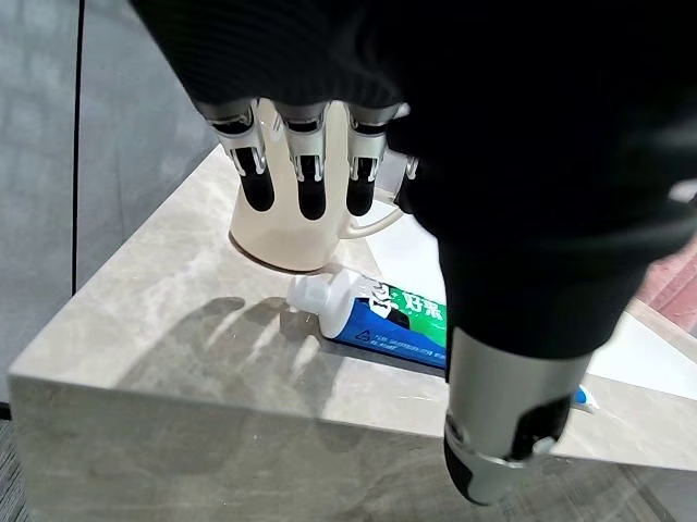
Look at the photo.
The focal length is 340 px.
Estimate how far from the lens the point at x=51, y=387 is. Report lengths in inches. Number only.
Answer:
4.7
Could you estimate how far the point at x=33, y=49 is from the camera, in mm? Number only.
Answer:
437
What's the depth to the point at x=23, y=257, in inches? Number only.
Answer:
22.3
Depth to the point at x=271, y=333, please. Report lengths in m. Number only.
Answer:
0.181
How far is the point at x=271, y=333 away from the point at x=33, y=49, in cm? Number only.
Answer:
55.6
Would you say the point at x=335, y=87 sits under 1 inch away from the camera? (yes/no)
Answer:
No.
